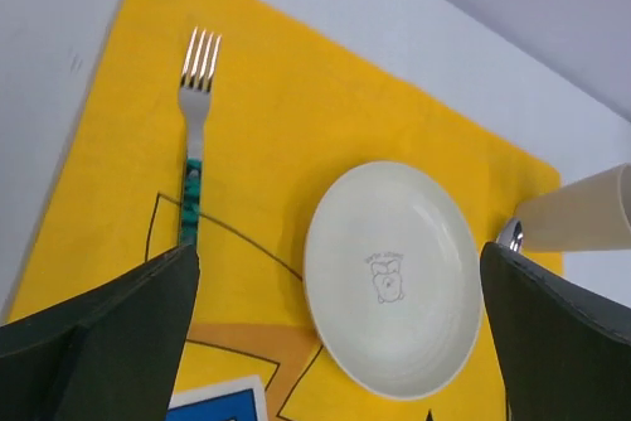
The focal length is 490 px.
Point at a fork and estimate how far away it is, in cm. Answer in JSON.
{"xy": [203, 47], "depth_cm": 38.2}
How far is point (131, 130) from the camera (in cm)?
33.6
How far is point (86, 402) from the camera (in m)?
0.09
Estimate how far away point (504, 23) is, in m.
0.64
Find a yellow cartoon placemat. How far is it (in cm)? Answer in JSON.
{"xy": [304, 111], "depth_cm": 42.5}
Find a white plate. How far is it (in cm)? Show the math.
Pixel: (393, 286)
Endpoints: (380, 161), (404, 398)
Size in the image = √((404 − 380)² + (398 − 161)²) = 238 px
Physical size ≈ 19.7 cm
Distance = focal length × physical size / size in the image = 490 × 19.7 / 238 = 40.6 cm
